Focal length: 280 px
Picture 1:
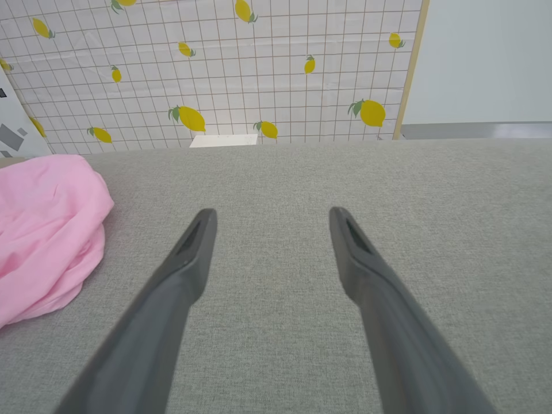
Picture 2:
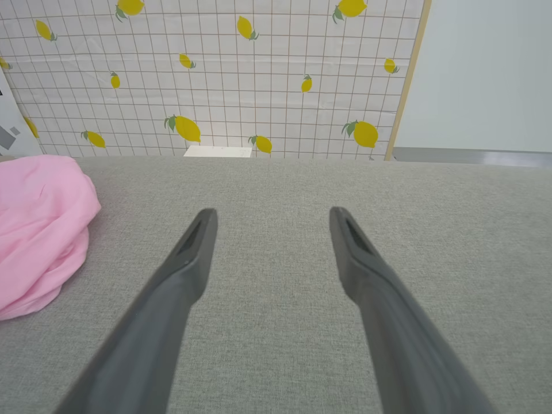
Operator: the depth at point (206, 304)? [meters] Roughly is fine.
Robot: 0.23 m.
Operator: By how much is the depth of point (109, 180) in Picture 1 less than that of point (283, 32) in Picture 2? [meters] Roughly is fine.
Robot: 0.36 m.
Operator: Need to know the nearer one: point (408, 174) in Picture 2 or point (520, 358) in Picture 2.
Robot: Point (520, 358) in Picture 2.
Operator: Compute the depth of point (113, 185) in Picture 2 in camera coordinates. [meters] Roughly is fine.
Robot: 0.37 m.
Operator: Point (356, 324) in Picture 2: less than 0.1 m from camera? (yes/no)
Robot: No.
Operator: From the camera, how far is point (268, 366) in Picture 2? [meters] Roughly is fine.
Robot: 0.19 m.
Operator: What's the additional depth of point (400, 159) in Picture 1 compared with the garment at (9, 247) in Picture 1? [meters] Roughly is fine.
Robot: 0.17 m.
